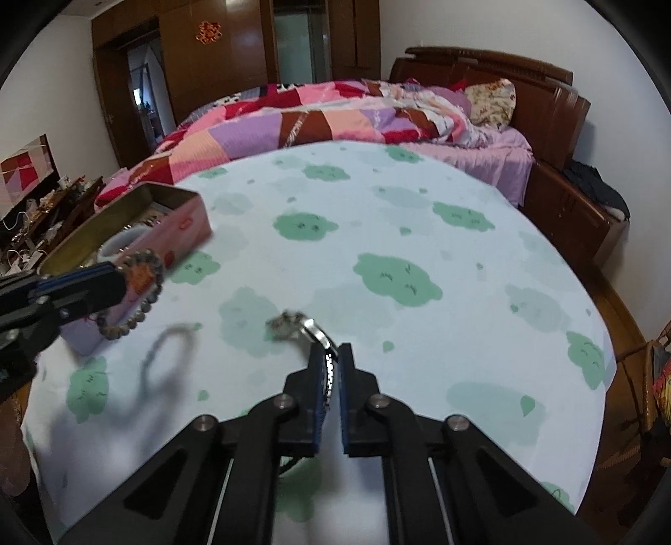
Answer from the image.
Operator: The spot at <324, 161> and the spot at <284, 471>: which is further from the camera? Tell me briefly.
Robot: The spot at <324, 161> lies farther out.
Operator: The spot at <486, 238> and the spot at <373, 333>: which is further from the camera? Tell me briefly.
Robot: The spot at <486, 238> lies farther out.
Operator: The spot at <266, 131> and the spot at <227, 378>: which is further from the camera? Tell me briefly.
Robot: The spot at <266, 131> lies farther out.
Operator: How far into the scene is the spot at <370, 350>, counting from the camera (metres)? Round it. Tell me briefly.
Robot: Roughly 0.15 meters from the viewpoint.
